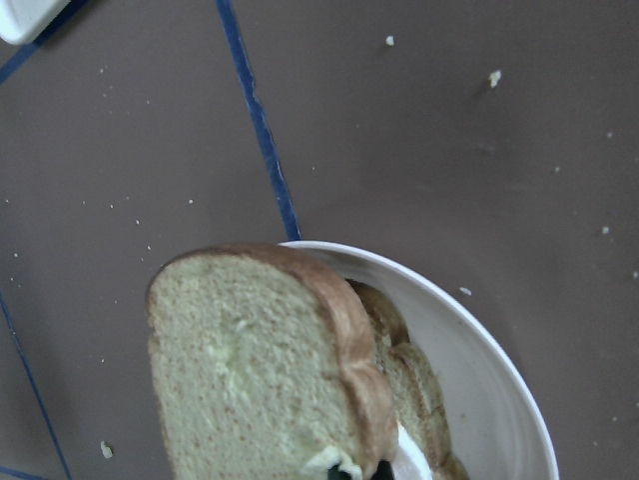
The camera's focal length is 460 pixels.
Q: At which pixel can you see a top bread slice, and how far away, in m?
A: (250,369), 0.158 metres
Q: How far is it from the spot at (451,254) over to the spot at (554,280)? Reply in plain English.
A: About 0.042 metres.
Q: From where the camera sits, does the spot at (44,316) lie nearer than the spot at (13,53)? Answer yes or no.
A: No.
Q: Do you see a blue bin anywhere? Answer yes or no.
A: No.
